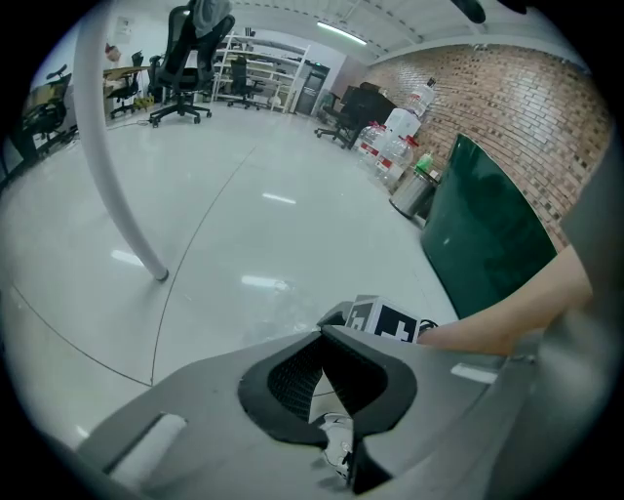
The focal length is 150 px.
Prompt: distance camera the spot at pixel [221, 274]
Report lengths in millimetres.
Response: Approx. 281 mm

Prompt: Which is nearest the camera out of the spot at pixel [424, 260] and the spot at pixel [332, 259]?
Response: The spot at pixel [332, 259]

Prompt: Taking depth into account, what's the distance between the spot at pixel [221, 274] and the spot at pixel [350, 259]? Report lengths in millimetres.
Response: Approx. 360 mm

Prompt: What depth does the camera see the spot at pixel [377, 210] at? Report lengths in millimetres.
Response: Approx. 812 mm

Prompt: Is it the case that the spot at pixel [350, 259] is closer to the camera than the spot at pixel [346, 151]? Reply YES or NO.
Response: YES

